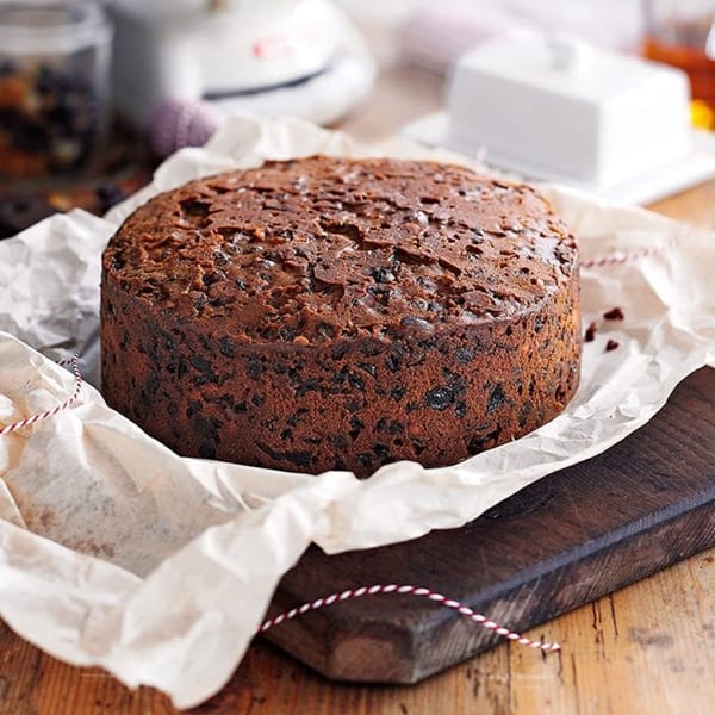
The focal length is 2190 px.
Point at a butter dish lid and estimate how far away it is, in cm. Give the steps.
Location: (563, 66)
Edges: (465, 56), (679, 73)
Apparent span = sqrt((679 - 465)^2 + (73 - 56)^2) = 215 px
Actual span ≈ 13.0 cm
Depth = focal length * actual span / apparent span = 2190 * 13.0 / 215 = 132.4 cm
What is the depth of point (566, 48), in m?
1.32
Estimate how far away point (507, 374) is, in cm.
92.7
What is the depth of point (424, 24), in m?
1.58
